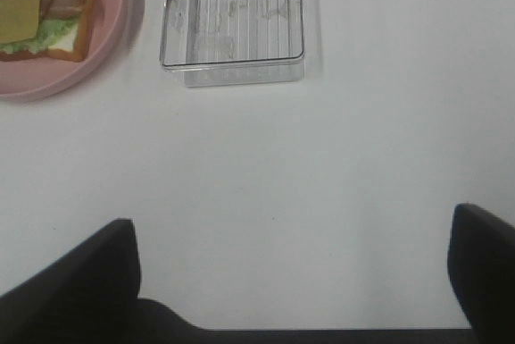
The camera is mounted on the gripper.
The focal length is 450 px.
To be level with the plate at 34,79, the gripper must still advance 34.7 centimetres.
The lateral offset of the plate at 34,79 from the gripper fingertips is 24.7 centimetres to the left.
